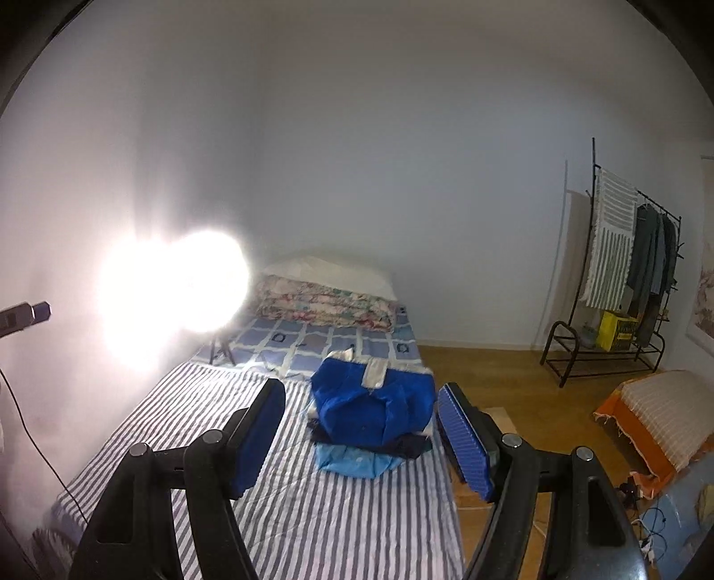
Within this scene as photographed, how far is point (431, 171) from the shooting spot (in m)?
1.552

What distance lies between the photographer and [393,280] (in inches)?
71.21

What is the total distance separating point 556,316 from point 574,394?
74.8 centimetres

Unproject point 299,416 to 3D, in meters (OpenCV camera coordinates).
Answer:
(-0.173, 0.323, 0.776)

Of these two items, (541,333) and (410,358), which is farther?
(541,333)

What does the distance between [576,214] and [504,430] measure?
1.765 meters

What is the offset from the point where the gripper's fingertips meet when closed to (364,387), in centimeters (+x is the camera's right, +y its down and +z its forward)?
(1.7, 16.1, 54.2)

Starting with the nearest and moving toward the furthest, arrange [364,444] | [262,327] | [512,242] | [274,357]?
[364,444]
[274,357]
[262,327]
[512,242]

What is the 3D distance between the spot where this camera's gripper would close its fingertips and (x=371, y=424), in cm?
50.0

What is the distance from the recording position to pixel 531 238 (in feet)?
5.423

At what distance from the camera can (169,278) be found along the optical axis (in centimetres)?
87.8

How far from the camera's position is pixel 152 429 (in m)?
0.596

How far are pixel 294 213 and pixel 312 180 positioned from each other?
0.243m

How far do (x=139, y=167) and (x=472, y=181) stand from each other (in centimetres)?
178.9

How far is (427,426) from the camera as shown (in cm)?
59.2

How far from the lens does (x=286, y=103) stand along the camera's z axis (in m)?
1.410

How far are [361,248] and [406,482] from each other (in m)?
1.439

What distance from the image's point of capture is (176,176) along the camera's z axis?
2.640 feet

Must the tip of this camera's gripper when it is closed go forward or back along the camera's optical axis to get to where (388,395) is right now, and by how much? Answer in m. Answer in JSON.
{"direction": "forward", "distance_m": 0.510}

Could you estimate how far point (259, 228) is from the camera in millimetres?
1720

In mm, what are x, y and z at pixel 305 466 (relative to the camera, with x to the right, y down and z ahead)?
(-128, 391, 600)

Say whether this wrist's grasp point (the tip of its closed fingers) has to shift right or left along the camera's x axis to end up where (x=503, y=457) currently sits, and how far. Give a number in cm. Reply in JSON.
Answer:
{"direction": "right", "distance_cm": 5.1}

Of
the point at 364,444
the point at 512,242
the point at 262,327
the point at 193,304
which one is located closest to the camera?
the point at 364,444

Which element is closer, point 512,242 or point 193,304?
point 193,304

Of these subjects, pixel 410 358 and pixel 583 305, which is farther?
pixel 583 305

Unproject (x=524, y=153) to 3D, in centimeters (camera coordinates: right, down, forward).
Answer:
(117.3, -109.1, 144.2)

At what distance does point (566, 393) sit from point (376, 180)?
186.4 centimetres
